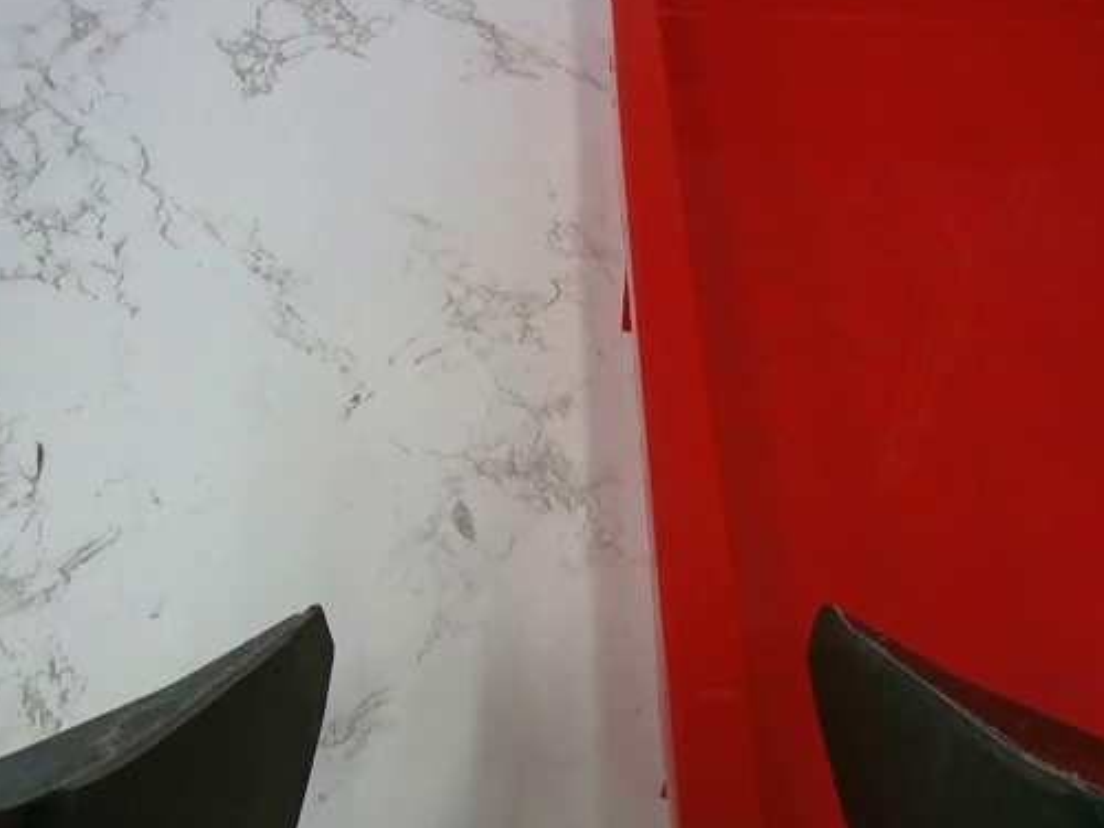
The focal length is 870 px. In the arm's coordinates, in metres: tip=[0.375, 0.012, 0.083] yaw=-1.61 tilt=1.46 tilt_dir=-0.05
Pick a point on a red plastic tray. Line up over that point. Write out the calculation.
Red plastic tray: at (937, 319)
Where the gripper would land: (558, 769)
Offset right in the picture ≈ 0.126 m
Offset up in the picture ≈ 0.148 m
Picture right, in the arm's axes = (cos(yaw), sin(yaw)) = (cos(-1.61), sin(-1.61)) = (-0.039, -0.999)
Picture up, in the arm's axes = (-sin(yaw), cos(yaw)) = (0.999, -0.039)
Move = offset right × picture right + offset up × picture up = 0.126 × (-0.039, -0.999) + 0.148 × (0.999, -0.039) = (0.143, -0.132) m
Target = tip + move = (0.375, 0.012) + (0.143, -0.132) = (0.518, -0.120) m
Distance to move = √(0.143² + (-0.132)²) = 0.195 m
Already lined up (within 0.02 m)? 0.195 ≥ 0.02, so no
